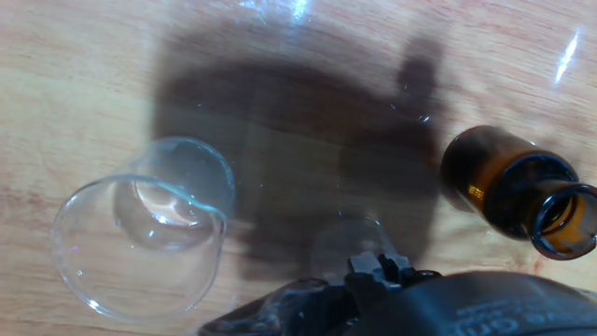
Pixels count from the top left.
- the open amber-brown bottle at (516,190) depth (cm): 23
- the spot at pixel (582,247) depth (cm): 22
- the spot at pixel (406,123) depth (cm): 30
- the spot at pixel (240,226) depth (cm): 31
